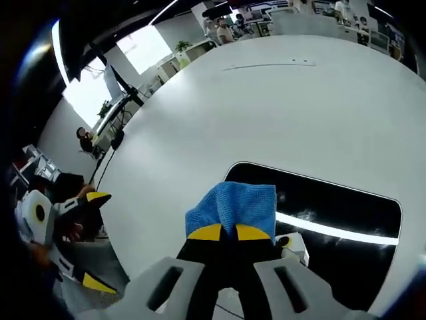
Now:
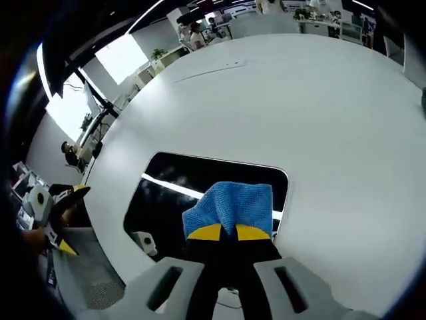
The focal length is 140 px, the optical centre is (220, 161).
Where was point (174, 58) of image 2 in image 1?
[199, 51]
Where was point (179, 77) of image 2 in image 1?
[229, 64]
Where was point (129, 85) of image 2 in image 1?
[151, 75]
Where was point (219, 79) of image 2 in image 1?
[296, 74]
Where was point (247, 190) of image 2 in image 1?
moved
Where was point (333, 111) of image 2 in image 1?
out of view
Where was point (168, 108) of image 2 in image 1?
[233, 97]
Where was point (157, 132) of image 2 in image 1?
[226, 127]
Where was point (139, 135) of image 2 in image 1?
[190, 128]
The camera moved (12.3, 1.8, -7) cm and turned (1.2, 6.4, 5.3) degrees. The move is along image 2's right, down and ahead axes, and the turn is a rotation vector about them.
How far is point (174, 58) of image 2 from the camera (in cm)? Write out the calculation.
In image 1: (199, 51)
Lens distortion: too large to triangulate
Estimated depth ≈ 319.7 cm
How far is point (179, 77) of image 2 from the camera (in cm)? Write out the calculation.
In image 1: (229, 64)
Lens distortion: too large to triangulate
Estimated depth ≈ 48.5 cm
